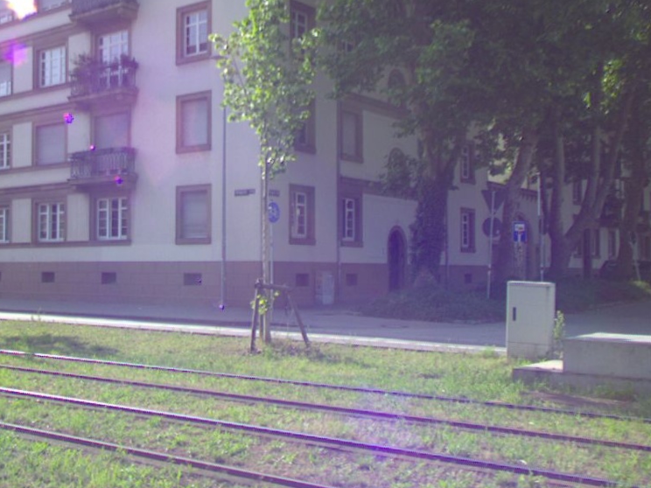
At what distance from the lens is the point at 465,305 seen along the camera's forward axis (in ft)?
83.2

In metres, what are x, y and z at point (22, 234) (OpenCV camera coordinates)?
(-12.76, -0.37, 35.31)

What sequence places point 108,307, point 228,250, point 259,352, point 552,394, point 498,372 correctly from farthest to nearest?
point 108,307 → point 228,250 → point 259,352 → point 498,372 → point 552,394

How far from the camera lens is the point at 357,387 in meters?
11.3

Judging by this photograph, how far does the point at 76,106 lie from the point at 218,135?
672 centimetres

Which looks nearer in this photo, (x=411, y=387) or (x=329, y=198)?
(x=411, y=387)

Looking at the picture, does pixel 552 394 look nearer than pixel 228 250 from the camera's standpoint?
Yes

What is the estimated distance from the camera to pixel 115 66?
31.7 m

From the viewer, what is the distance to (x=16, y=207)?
35.6 metres

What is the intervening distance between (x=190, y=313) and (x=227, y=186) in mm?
4530

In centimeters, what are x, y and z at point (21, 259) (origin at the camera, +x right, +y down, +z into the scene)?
(-1279, 62, 3529)

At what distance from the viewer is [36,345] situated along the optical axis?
1603 centimetres

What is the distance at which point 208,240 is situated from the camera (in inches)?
1179

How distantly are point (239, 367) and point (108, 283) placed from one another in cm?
2117

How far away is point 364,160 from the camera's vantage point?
34.7m

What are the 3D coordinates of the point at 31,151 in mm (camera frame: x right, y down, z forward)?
(-12310, -3774, 35114)

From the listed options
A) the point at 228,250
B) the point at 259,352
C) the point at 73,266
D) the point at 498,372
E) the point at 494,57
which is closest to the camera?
the point at 498,372

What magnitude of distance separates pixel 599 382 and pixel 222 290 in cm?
1939

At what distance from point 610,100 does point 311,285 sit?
1912cm

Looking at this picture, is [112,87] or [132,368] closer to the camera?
[132,368]

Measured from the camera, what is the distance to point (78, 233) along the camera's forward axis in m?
33.5

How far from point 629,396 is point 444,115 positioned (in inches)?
582

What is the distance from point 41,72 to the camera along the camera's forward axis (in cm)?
3563
